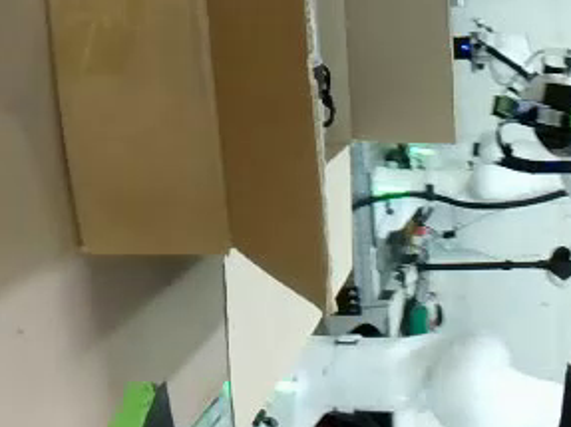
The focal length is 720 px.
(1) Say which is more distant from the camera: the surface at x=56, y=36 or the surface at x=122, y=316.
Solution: The more distant is the surface at x=122, y=316.
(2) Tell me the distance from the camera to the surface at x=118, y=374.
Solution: About 479 millimetres.
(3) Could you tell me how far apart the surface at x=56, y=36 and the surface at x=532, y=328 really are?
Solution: Around 3565 millimetres.
